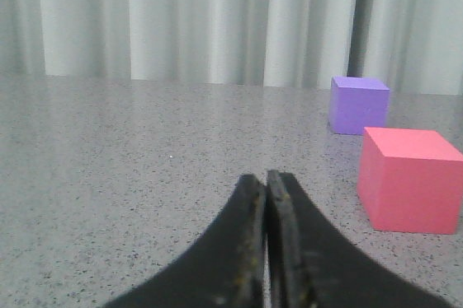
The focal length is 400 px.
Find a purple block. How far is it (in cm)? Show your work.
Position in the image: (360, 98)
Endpoints: (357, 134), (361, 77)
Size in pixels = sqrt((361 - 357)**2 + (134 - 77)**2) = 57 px
Real size ~ 7.4 cm
Depth = focal length * real size / size in pixels = 400 * 7.4 / 57 = 51.9 cm
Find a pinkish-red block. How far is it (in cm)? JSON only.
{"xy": [413, 172], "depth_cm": 28.8}
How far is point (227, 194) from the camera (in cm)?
34.1
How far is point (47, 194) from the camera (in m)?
0.327
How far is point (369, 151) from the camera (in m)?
0.323
